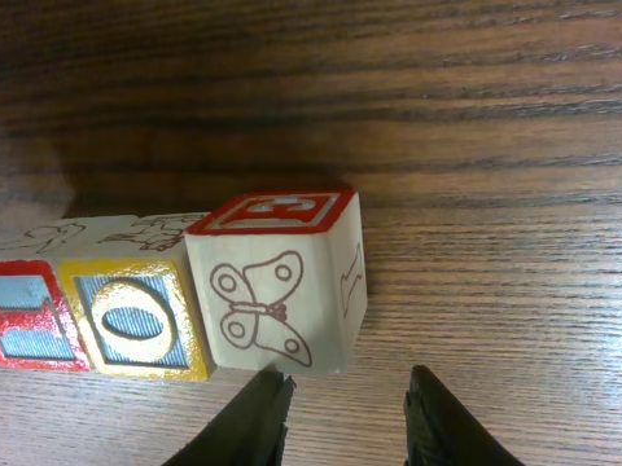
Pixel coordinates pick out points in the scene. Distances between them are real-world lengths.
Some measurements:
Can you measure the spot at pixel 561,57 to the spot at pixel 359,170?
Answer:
4.7 cm
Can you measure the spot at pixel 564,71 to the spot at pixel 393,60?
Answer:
3.4 cm
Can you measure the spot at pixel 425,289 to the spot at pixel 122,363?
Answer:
7.4 cm
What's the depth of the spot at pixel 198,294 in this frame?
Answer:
8.6 cm
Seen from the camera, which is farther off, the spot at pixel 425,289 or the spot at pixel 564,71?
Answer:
The spot at pixel 425,289
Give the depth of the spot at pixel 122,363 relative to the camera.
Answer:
9.9 cm
